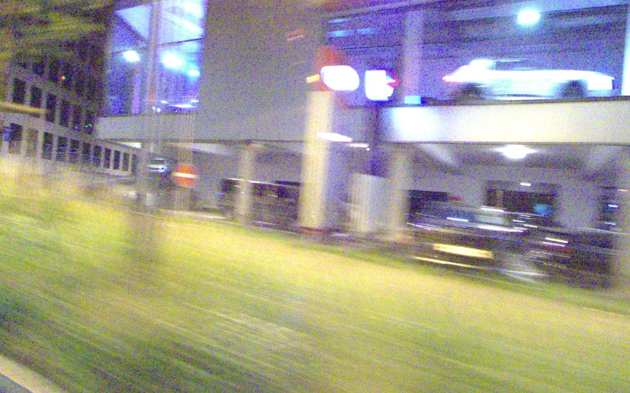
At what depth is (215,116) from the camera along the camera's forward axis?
56.9 ft

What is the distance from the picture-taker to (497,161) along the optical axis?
21264 millimetres

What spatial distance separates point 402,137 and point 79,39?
29.4 ft

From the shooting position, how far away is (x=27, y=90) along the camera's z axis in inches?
1475

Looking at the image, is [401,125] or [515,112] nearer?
[515,112]

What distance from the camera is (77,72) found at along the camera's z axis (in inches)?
1801

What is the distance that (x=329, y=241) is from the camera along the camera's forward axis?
10.5 meters

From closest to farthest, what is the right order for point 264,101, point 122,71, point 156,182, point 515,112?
point 156,182, point 515,112, point 264,101, point 122,71

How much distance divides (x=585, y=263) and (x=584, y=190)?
1177 cm

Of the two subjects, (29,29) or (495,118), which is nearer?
(29,29)

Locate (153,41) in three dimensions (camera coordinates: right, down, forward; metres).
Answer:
(-1.53, -1.41, 4.34)

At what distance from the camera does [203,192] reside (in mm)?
31884

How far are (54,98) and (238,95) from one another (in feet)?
110

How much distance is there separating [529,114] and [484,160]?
986 centimetres

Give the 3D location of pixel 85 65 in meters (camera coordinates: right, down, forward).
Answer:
(-23.72, -12.98, 47.27)

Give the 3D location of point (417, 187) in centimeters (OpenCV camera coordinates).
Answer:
(566, -51, 2530)

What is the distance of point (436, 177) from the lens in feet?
81.6

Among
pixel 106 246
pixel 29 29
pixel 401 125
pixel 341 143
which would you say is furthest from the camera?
pixel 401 125

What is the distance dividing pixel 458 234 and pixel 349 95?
4531mm

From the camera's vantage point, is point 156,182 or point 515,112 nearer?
point 156,182

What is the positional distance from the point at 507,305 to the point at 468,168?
18.9 meters

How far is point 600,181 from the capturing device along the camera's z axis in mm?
21449

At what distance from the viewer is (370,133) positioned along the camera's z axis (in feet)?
39.5
